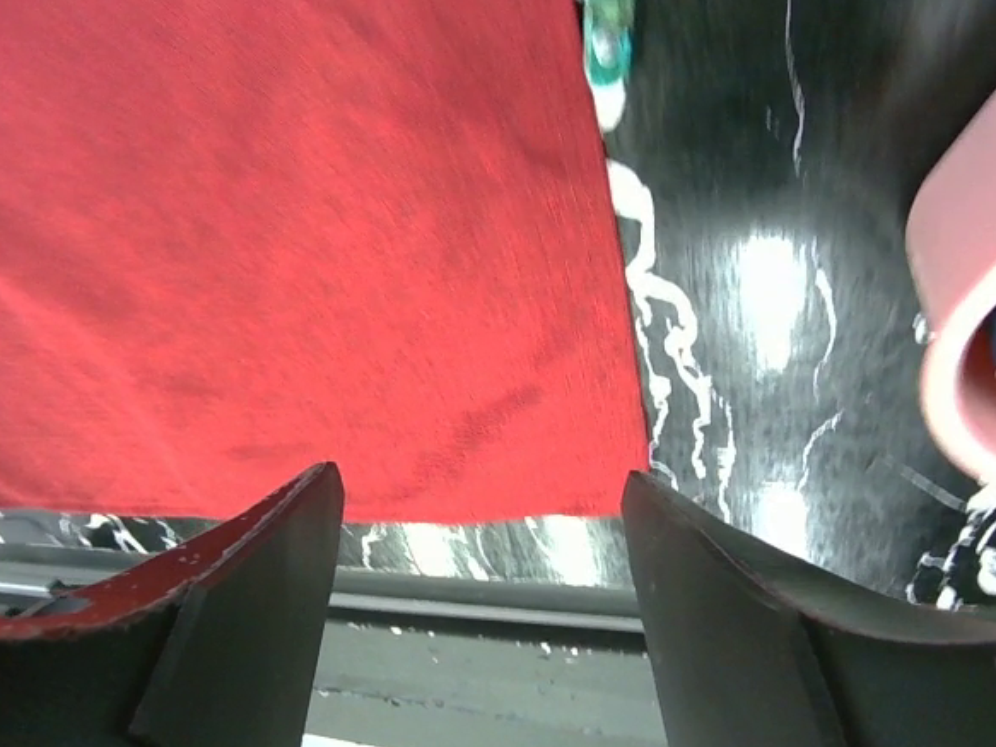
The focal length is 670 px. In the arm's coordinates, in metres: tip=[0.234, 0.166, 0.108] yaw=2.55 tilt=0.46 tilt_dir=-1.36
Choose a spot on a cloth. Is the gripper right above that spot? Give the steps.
Cloth: at (262, 231)
Going straight down, the gripper lands at: (576, 310)
Offset right in the image ≈ -0.122 m
Offset up in the image ≈ 0.017 m
Image right, in the arm's axes = (cos(yaw), sin(yaw)) = (cos(2.55), sin(2.55)) = (-0.830, 0.558)
Image up, in the arm's axes = (-sin(yaw), cos(yaw)) = (-0.558, -0.830)
Move = offset right · image right + offset up · image up = -0.122 · (-0.830, 0.558) + 0.017 · (-0.558, -0.830) = (0.092, -0.082) m
New position = tip + move = (0.234, 0.166) + (0.092, -0.082) = (0.326, 0.084) m
Length of the move = √(0.092² + (-0.082)²) = 0.123 m
Lined up (within 0.02 m)? 0.123 ≥ 0.02, so no
